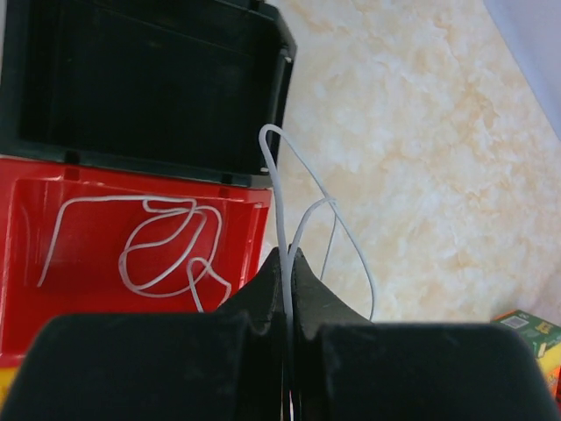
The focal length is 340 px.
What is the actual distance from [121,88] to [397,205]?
306 mm

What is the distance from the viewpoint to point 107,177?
0.653 ft

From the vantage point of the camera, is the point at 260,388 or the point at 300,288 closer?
the point at 260,388

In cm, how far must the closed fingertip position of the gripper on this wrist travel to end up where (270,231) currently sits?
19.0

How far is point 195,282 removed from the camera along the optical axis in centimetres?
31.0

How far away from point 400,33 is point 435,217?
220mm

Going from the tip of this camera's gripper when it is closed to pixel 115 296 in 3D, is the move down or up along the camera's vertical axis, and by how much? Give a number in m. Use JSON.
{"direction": "down", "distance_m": 0.051}

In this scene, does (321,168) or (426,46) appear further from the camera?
(426,46)

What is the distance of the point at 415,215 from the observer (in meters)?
0.416

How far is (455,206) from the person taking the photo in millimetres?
444

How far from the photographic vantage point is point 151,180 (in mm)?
210

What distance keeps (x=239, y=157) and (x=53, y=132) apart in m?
0.142

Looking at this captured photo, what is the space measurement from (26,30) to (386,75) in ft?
1.011

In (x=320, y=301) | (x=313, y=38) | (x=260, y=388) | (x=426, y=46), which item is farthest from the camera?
(x=426, y=46)

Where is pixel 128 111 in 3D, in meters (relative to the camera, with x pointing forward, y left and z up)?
(0.265, 0.122, 0.077)

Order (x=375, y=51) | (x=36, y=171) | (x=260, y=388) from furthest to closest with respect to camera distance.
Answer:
(x=375, y=51), (x=36, y=171), (x=260, y=388)

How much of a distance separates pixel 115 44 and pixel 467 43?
15.00 inches

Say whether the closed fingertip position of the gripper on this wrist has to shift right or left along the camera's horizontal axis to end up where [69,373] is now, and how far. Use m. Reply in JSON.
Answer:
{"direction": "left", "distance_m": 0.021}

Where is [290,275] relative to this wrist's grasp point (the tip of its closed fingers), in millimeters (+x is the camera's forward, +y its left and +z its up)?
(-42, -1, -1)

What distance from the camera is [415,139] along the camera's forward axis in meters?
0.394

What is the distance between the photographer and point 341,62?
33.6cm

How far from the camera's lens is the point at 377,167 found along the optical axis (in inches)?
14.89

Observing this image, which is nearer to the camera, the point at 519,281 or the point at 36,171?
the point at 36,171

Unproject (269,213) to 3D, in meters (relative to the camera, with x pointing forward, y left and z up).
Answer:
(0.334, 0.015, -0.002)

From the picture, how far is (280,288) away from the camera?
3.80 inches

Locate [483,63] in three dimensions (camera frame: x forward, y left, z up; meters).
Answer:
(0.419, -0.245, 0.182)

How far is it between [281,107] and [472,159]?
0.295 meters
